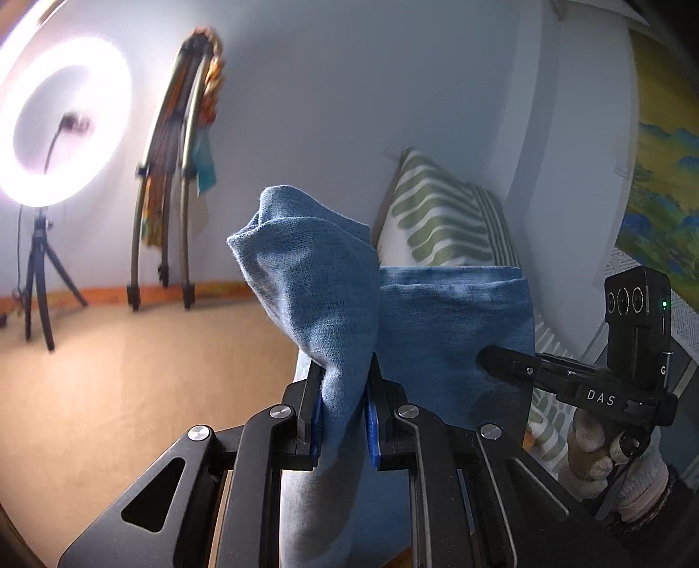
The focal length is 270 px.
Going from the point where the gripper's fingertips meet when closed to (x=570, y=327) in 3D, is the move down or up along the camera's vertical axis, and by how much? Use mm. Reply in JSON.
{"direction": "down", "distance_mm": 120}

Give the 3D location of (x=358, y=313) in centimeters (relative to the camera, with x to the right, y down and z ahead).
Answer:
(0.5, 0.8, 10.1)

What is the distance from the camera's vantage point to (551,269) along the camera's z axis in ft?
3.029

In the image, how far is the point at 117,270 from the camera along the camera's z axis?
1.207 feet

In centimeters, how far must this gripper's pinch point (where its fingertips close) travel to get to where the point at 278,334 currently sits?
36.2

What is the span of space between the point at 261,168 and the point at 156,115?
23.8 centimetres

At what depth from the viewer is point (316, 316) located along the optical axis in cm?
9.6

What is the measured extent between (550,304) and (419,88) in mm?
992

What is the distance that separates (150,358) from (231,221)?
0.957 ft

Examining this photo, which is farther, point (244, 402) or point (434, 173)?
point (434, 173)

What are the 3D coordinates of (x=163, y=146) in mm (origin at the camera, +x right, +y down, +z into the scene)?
(-258, -204, 274)

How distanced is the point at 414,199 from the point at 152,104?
1.871ft

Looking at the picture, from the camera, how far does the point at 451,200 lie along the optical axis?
0.588 metres

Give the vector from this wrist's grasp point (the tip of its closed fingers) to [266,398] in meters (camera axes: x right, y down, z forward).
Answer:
(-0.109, 0.113, 0.208)

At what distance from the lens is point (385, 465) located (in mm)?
66

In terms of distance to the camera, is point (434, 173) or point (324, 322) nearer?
point (324, 322)

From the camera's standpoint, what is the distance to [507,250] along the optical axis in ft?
2.551

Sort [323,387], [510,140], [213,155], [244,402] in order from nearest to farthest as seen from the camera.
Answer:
[323,387]
[244,402]
[213,155]
[510,140]

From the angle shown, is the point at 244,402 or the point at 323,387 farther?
the point at 244,402

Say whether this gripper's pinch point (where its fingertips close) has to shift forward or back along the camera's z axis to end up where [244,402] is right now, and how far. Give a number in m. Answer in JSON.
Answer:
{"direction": "forward", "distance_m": 0.189}

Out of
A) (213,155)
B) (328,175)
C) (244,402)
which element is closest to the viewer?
(244,402)

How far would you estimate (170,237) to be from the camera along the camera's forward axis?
0.416 meters

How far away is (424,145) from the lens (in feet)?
2.086

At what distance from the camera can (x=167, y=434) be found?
0.232 meters

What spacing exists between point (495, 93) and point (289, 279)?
3.571 ft

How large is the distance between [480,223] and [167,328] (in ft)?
2.609

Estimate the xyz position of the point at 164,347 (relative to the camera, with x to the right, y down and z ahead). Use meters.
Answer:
(-0.284, 0.088, 0.344)
